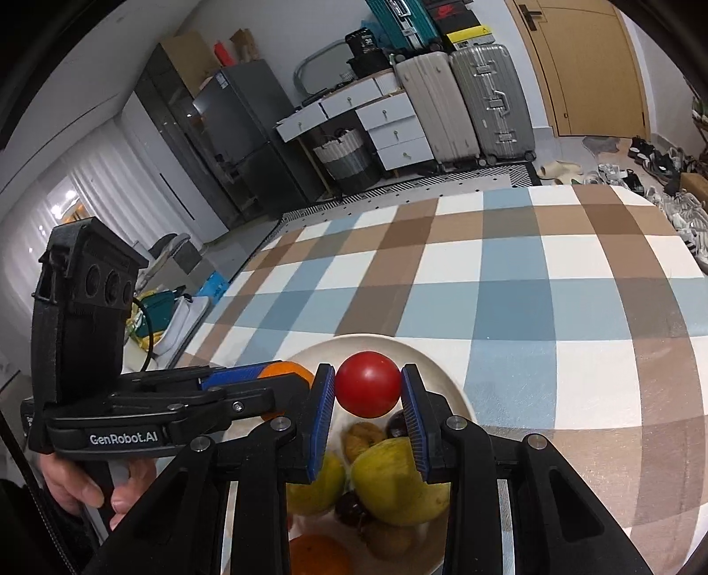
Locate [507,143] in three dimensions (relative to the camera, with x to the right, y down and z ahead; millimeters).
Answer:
(928, -1075, 1379)

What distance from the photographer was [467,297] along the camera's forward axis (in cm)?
22.5

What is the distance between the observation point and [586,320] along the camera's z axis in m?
0.156

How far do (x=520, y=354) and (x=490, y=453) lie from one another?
0.130 metres

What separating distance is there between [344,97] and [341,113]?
12.8 cm

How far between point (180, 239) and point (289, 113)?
1.487 meters

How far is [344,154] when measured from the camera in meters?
1.834

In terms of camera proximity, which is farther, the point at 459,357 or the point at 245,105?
the point at 245,105

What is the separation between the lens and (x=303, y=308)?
32.1 centimetres

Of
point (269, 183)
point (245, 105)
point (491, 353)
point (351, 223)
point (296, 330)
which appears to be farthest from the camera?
point (269, 183)

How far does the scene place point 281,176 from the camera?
2.044m

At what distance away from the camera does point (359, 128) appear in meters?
1.824

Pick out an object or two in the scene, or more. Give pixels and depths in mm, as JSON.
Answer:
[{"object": "red tomato", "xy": [368, 389], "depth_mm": 117}]

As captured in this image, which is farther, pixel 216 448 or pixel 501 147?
pixel 501 147

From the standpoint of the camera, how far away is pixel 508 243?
247 mm

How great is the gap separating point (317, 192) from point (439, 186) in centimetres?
113.4

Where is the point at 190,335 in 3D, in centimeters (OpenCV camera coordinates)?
(-57.8, 9.7, 74.8)

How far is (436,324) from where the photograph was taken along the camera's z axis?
221 mm
